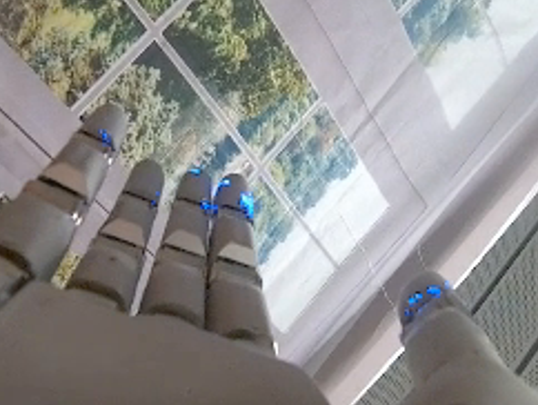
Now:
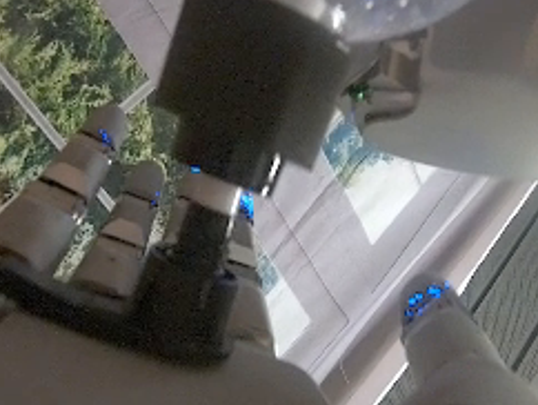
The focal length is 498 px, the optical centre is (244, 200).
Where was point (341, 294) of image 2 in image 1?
[419, 179]
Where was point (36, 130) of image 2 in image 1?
[122, 5]
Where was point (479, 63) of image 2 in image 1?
out of view
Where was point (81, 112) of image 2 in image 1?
out of view
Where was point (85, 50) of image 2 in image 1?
out of view
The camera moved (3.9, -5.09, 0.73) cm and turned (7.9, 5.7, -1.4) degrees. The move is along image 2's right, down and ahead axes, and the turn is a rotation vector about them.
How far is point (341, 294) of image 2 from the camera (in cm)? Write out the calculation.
In image 1: (419, 179)
Lens distortion: small, but non-square pixels can throw off triangulation
Depth ≈ 75.6 cm
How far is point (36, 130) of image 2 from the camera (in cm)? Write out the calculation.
In image 1: (122, 5)
Lens distortion: small, but non-square pixels can throw off triangulation
Depth ≈ 50.2 cm
